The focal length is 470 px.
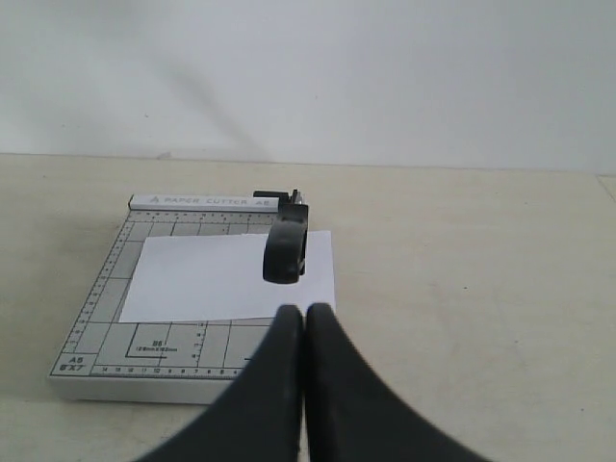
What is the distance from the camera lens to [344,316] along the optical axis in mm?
461

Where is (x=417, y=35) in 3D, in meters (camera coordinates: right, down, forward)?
(0.128, -0.201, 0.550)

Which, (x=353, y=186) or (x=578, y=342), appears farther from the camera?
(x=353, y=186)

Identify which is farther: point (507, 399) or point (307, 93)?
point (307, 93)

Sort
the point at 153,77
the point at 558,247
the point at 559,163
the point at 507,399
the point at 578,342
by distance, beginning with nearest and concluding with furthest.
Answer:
the point at 507,399 → the point at 578,342 → the point at 558,247 → the point at 153,77 → the point at 559,163

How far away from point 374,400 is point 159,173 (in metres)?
0.62

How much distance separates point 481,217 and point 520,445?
28.2 centimetres

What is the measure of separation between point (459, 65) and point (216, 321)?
16.07 inches

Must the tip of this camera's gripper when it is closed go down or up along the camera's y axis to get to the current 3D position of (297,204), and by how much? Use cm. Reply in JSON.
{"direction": "up", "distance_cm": 3.8}

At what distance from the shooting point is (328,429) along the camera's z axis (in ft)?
0.22

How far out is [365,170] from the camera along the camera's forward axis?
66.3cm

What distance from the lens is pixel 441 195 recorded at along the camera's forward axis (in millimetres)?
618

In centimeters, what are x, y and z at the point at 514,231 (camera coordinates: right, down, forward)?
(24.5, 2.6, 56.4)

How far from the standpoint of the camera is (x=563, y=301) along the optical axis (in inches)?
18.85

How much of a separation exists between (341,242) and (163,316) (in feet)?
0.72

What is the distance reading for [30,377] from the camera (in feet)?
1.34

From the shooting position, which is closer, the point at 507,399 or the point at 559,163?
the point at 507,399

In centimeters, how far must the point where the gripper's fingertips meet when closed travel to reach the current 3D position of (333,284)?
37.5

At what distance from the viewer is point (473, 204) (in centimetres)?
60.3

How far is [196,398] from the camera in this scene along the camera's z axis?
0.38 meters

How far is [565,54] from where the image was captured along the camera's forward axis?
1.824ft

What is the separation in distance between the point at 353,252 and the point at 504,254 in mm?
168

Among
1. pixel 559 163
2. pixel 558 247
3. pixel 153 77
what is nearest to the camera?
pixel 558 247

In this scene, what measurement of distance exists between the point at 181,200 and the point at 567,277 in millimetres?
424

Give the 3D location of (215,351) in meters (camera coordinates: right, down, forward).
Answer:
(-0.074, 0.115, 0.386)

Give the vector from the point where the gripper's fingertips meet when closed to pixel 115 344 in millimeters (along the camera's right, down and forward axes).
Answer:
(-156, 78, 271)

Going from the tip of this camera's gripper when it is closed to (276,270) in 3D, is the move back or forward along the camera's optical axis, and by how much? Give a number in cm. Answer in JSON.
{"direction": "forward", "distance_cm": 9.9}
